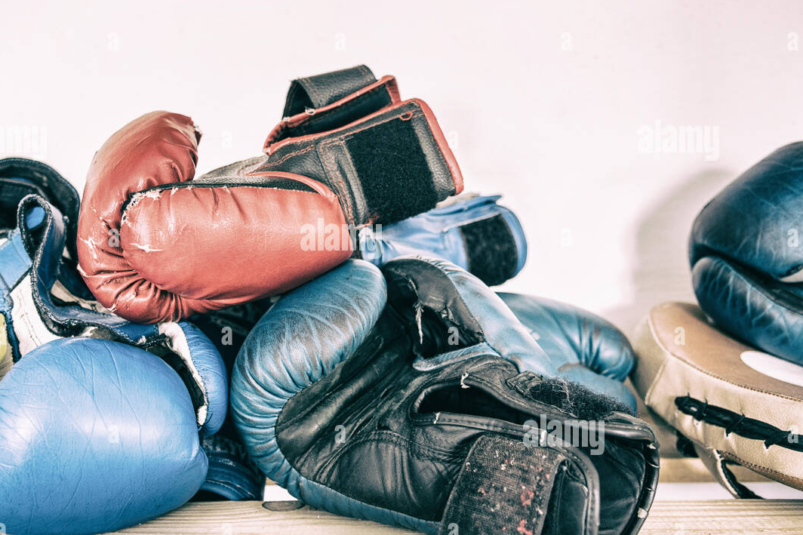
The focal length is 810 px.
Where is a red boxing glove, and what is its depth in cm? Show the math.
Pixel: (255, 199)
Edge pixels: (81, 258), (440, 134)
Size in pixels = √((440 - 81)² + (258 - 134)²) = 380 px
Actual size ≈ 27.0 cm
Depth = focal length · actual size / size in pixels = 810 · 27.0 / 380 = 57.6 cm
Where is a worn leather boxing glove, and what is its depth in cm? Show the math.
Pixel: (440, 419)
Edge pixels: (252, 333), (644, 513)
Size in pixels = √((644 - 252)² + (513 - 333)²) = 431 px
Actual size ≈ 29.7 cm
Depth = focal length · actual size / size in pixels = 810 · 29.7 / 431 = 55.8 cm
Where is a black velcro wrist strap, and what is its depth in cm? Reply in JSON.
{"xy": [497, 505], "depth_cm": 49.2}
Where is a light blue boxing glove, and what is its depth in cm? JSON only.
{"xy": [69, 396], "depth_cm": 51.5}
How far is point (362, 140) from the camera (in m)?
0.629
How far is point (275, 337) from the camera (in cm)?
56.6
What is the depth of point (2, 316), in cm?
61.7
